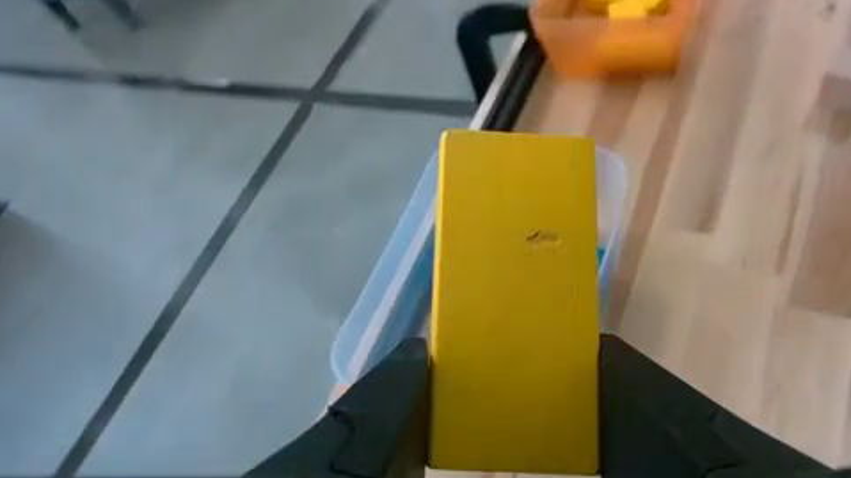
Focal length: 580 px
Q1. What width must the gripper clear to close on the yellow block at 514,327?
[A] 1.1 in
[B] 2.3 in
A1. A

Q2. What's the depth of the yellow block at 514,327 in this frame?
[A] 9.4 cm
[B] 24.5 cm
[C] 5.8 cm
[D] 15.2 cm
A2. A

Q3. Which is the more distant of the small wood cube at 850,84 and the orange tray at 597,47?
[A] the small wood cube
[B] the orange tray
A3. B

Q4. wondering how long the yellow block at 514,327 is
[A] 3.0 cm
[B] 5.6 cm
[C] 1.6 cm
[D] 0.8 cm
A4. B

